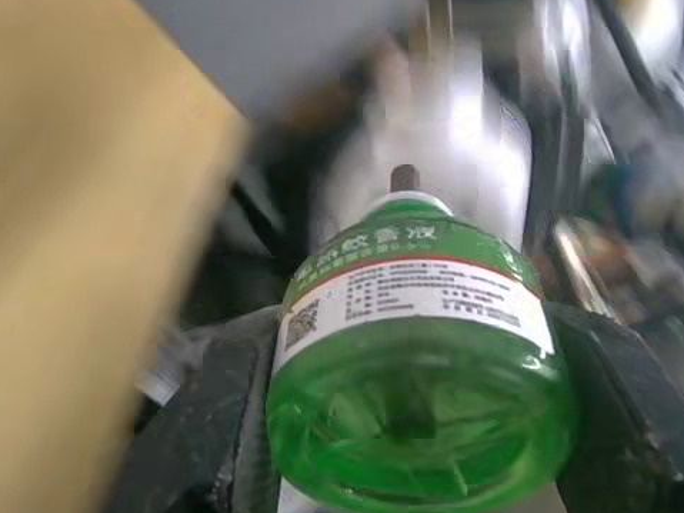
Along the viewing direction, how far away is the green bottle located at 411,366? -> 6.7cm.
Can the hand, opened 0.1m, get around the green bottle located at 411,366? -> Yep.
